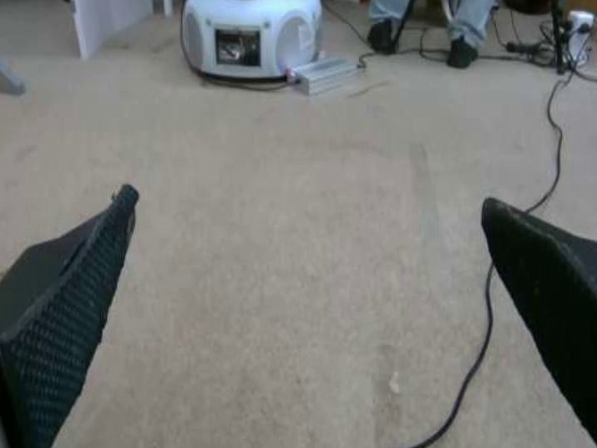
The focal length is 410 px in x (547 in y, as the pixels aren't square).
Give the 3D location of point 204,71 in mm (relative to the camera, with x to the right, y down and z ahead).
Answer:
(-340, -410, 1455)

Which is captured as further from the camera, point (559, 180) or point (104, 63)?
point (104, 63)

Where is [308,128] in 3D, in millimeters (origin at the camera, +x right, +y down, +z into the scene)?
(29, -215, 1238)

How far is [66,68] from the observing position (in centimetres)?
157.1

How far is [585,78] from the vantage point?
62.49 inches

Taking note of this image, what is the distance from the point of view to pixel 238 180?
102.1 centimetres

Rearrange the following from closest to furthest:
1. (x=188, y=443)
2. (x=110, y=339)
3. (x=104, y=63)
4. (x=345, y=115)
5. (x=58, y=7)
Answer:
1. (x=188, y=443)
2. (x=110, y=339)
3. (x=345, y=115)
4. (x=104, y=63)
5. (x=58, y=7)

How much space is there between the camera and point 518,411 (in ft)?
1.973

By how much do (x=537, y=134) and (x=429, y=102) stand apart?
32.9cm

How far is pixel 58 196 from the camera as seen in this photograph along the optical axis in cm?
95.4

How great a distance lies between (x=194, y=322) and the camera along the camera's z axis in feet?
2.299

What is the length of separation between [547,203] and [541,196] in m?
0.027

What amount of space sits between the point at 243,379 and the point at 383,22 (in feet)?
4.700

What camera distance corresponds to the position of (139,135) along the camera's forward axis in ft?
3.880

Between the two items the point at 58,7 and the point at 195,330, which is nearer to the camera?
the point at 195,330

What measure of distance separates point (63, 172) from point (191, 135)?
34.8 cm

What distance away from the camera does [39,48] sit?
1753 millimetres

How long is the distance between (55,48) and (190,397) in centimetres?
164.8

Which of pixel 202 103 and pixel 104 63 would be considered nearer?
pixel 202 103

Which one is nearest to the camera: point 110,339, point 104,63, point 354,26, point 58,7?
point 110,339

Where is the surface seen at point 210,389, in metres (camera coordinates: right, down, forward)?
(-0.133, 0.187, 0.612)

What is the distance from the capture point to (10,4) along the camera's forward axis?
2.329 metres

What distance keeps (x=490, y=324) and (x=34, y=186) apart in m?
1.038
